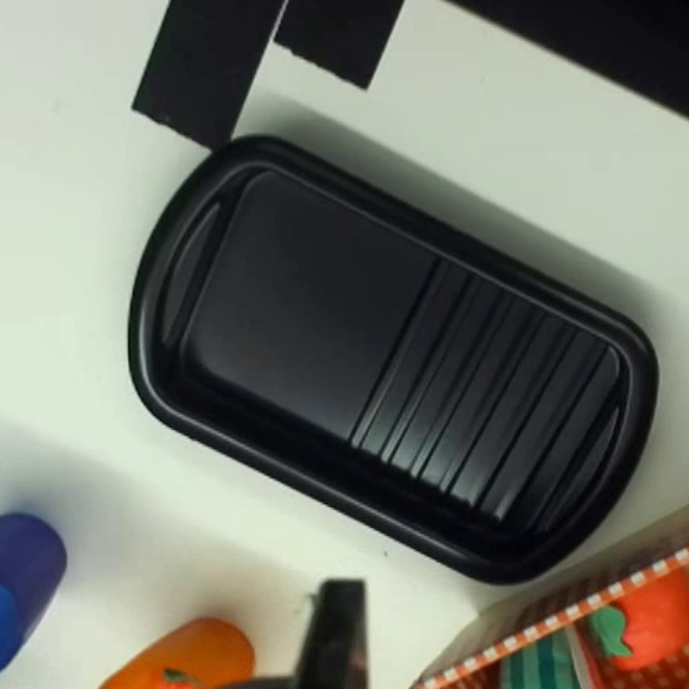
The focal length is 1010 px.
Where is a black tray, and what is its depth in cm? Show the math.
Location: (358, 349)
Edges: (149, 245), (625, 483)
Apparent size = sqrt((625 - 149)^2 + (483 - 245)^2) = 532 px
Physical size: about 25.8 cm
Distance from the camera = focal length * physical size / apparent size = 1010 * 25.8 / 532 = 49.0 cm
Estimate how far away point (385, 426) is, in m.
0.531
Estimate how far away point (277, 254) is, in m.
0.507
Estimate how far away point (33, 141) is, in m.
0.508
